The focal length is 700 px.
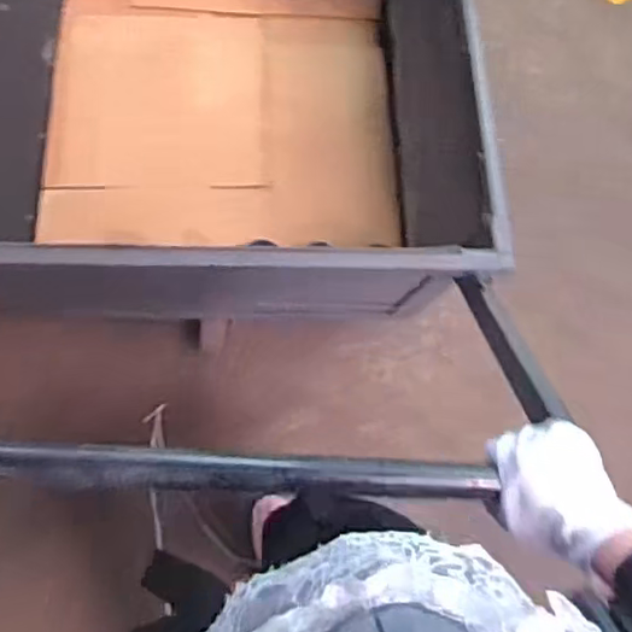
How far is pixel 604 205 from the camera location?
178.1 cm

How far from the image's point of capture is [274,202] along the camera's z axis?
1420 millimetres

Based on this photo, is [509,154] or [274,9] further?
[509,154]

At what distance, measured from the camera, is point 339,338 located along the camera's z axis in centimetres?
143.8

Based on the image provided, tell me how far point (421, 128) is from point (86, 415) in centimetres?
89.5

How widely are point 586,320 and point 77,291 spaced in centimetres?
122.8

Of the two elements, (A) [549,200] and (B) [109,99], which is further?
(A) [549,200]

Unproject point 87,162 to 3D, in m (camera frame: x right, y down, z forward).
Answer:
(-0.452, -0.302, 1.338)

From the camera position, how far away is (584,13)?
173.4 centimetres

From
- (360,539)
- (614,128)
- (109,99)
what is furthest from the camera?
(614,128)

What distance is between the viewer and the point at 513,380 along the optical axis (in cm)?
83.0

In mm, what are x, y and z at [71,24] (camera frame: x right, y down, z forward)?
(-534, -628, 1414)

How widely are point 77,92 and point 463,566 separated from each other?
1.236 meters

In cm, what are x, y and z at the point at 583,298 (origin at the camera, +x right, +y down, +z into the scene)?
(67.0, -5.7, 183.1)

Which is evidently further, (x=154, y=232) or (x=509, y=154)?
(x=509, y=154)

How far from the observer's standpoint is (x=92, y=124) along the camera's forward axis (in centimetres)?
135.8

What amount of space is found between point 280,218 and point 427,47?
17.58 inches

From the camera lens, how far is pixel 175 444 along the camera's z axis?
4.833 feet

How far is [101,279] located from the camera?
1.436 m

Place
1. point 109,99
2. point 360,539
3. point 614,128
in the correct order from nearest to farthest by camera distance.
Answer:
point 360,539 < point 109,99 < point 614,128

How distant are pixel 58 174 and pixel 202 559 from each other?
30.65 inches

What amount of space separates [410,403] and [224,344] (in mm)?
391

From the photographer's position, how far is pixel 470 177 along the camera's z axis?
1.167 meters
